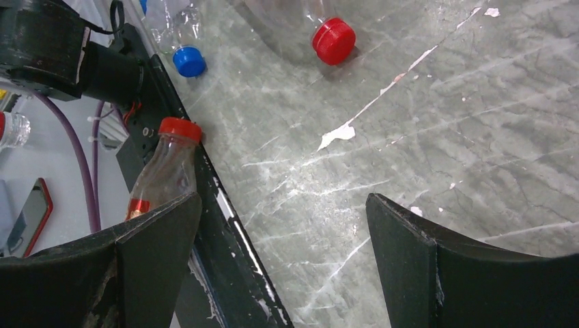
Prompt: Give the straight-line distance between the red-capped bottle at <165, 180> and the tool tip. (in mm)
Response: 176

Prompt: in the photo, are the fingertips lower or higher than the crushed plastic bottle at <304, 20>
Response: lower

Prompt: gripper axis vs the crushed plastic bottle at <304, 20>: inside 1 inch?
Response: yes

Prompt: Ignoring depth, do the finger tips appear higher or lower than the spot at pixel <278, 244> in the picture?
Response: higher

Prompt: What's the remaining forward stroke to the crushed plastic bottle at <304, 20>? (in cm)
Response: 19.3

